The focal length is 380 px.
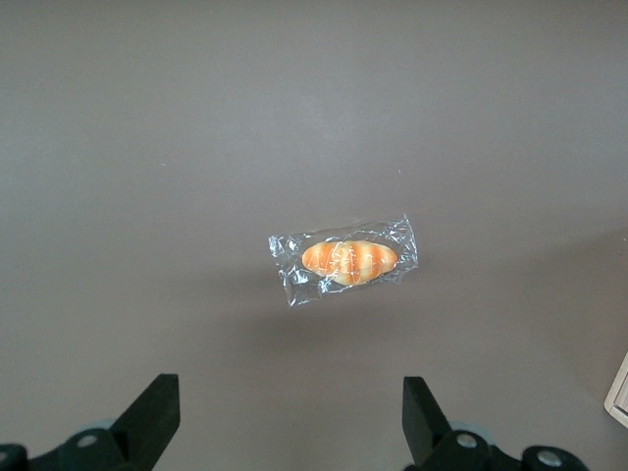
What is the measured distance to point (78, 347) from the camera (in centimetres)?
55.6

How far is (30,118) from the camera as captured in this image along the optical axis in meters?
0.511

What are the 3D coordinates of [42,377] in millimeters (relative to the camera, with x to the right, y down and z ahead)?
(-407, 203, 561)

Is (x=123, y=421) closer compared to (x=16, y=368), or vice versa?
(x=123, y=421)

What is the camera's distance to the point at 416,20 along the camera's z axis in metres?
0.503

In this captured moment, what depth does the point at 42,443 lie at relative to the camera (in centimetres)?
57.4

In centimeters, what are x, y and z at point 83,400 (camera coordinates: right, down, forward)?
(-35.0, 24.1, 56.8)

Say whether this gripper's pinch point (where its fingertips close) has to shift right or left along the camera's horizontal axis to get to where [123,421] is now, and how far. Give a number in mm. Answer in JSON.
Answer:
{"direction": "left", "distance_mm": 46}

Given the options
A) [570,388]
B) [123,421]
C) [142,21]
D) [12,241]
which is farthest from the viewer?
[570,388]

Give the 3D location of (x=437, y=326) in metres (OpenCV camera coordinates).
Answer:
(0.179, 0.127, 0.564)

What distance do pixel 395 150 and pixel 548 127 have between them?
0.706 ft

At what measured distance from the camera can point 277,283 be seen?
0.548m

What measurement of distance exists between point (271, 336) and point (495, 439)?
387 mm

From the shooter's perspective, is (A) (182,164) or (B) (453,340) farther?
(B) (453,340)

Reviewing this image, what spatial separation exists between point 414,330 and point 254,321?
0.775 feet

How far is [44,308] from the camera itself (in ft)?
1.795

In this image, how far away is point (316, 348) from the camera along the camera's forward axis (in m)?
0.563

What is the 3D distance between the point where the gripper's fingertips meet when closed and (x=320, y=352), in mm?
417

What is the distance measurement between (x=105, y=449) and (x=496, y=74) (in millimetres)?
585

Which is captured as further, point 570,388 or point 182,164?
point 570,388

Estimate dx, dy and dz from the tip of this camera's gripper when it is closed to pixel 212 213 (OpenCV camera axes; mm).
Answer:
(-134, -91, 370)

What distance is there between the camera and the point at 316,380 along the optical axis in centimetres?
57.0

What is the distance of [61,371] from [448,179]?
63.1cm

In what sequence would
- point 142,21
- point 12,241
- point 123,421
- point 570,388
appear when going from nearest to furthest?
point 123,421 → point 142,21 → point 12,241 → point 570,388

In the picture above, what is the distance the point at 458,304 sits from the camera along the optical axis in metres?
0.561

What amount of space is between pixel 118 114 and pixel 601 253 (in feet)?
2.339

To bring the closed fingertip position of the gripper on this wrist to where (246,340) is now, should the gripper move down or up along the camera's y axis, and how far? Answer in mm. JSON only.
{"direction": "down", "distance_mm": 94}
